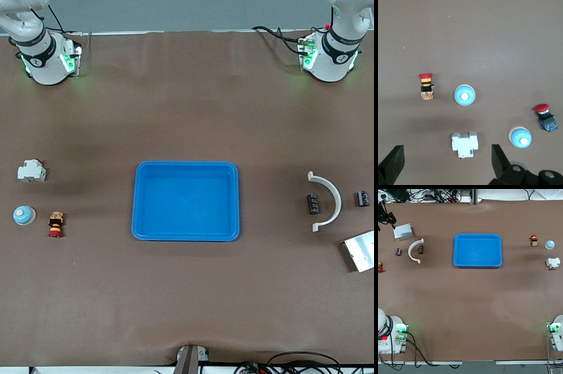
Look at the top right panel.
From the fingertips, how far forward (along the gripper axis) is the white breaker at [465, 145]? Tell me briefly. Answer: That'd be 266 millimetres.
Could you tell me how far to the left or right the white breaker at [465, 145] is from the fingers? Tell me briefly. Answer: 38 millimetres to the right, approximately.
